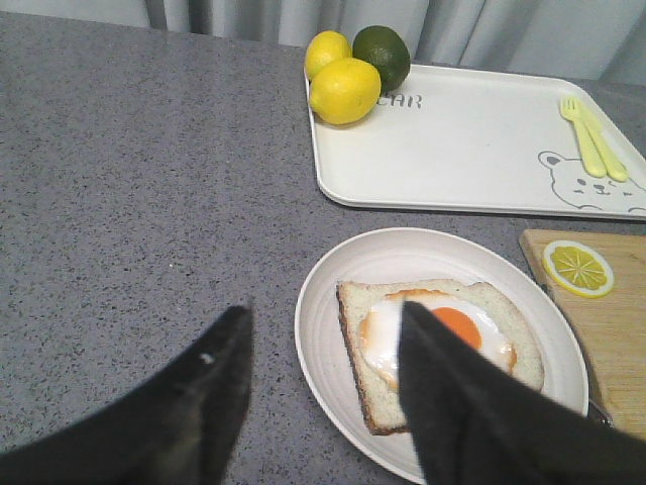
between the spot at pixel (375, 372) and the spot at pixel (587, 222) which is further from camera
Reply in plain English. Probably the spot at pixel (587, 222).
between the spot at pixel (361, 26) and the spot at pixel (198, 235) which is further from camera
Reply in plain English. Probably the spot at pixel (361, 26).
between the spot at pixel (607, 295) and the spot at pixel (570, 405) which is further from camera
Reply in plain English. Probably the spot at pixel (607, 295).
the depth at the spot at pixel (423, 456)? Reply in plain English. Roughly 0.101 meters.
Give an estimate of the distance between the spot at pixel (570, 405) and the spot at pixel (587, 222). Reply in plain English. Around 0.225 meters.
what is distance between the spot at pixel (423, 456) and the spot at pixel (375, 372)
Reply in plain English. The distance is about 0.223 meters.
How far off is the spot at pixel (607, 295) from the spot at pixel (361, 26)? Reply in plain English. 0.452 meters
